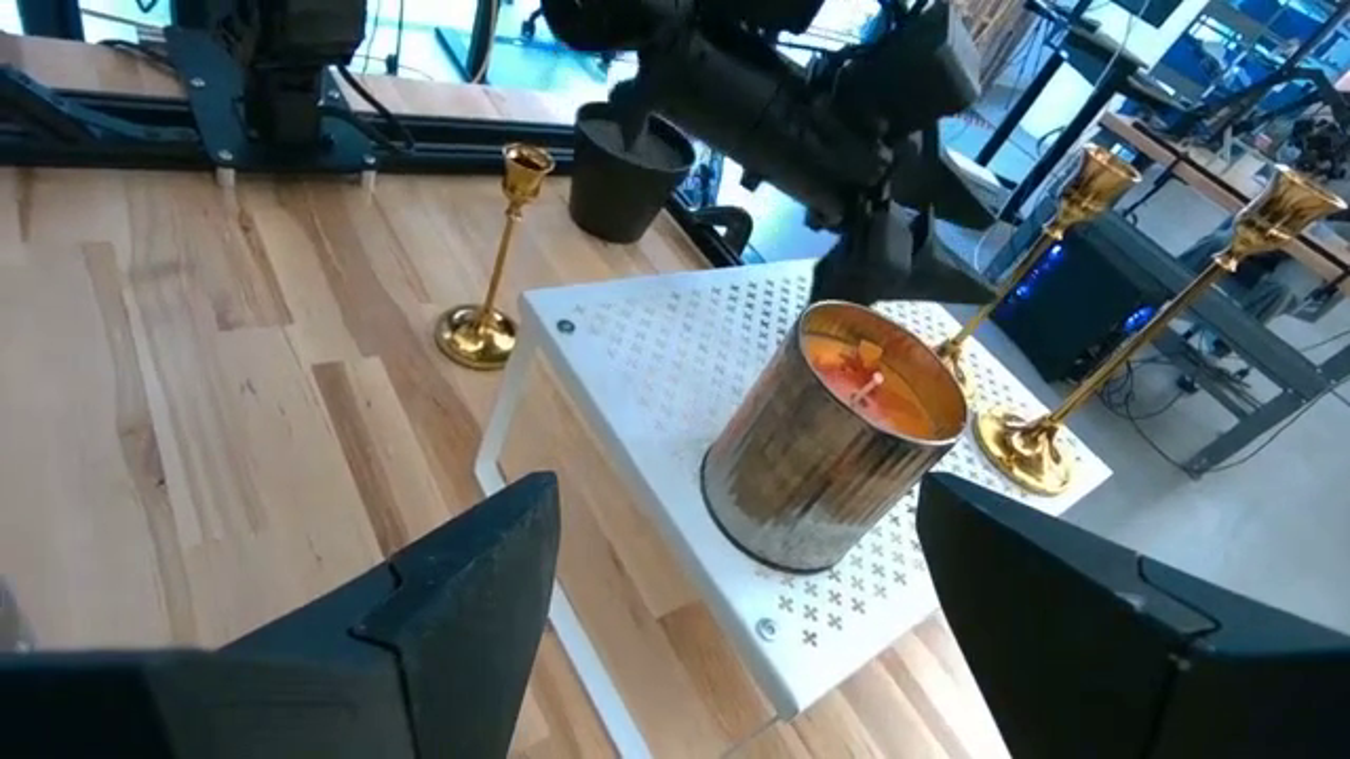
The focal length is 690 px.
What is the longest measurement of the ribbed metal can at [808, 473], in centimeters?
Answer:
11.4 cm
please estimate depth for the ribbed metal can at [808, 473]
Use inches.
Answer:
10.0 in
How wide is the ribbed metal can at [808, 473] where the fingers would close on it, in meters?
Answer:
0.070 m
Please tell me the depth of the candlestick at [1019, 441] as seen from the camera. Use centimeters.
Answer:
41.0 cm
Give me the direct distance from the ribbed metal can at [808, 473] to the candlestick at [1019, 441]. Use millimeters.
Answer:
219 mm
